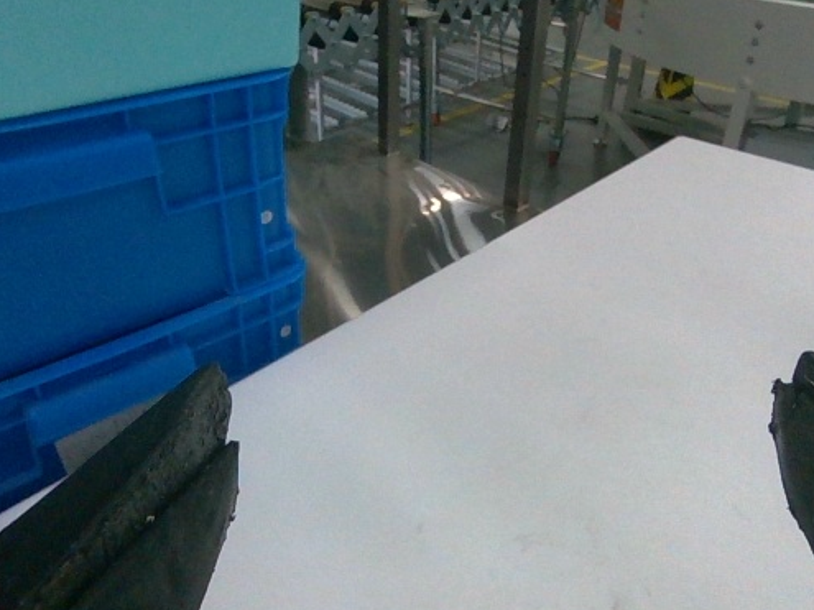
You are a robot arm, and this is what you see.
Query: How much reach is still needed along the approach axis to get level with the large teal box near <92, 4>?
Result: Something like 29.2 cm.
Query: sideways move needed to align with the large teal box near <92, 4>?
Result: 19.8 cm to the left, roughly.
